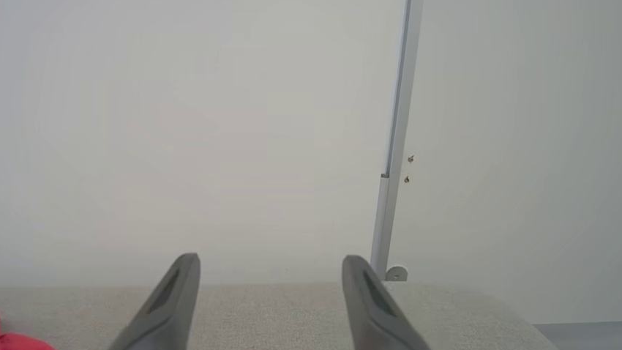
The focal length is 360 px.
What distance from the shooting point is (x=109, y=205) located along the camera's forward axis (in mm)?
552

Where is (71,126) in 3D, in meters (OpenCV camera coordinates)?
(-0.360, -0.076, 0.518)

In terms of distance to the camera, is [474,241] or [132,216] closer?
[132,216]

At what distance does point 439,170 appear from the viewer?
2.242 feet

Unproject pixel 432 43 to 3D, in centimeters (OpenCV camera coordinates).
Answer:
(19.0, -20.4, 62.9)

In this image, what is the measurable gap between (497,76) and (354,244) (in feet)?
1.200

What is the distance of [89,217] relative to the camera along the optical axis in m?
0.551

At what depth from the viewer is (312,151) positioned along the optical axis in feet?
1.954

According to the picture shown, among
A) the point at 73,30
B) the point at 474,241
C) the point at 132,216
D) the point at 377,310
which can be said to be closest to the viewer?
the point at 377,310

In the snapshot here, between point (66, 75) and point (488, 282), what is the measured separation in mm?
841

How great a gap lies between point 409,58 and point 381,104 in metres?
0.085

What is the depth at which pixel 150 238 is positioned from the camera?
0.577 meters

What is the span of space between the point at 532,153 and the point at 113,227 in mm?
749

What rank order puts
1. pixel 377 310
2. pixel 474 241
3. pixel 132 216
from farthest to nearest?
pixel 474 241, pixel 132 216, pixel 377 310

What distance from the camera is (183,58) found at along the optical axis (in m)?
0.535

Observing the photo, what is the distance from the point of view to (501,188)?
70.9 centimetres

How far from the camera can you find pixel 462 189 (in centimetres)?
69.9

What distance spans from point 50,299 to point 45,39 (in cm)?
36.0

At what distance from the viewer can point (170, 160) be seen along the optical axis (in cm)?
55.6

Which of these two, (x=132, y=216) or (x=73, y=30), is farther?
(x=132, y=216)

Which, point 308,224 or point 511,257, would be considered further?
point 511,257

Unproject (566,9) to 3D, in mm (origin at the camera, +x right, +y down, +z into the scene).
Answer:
(408, -263, 658)

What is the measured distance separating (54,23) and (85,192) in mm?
244
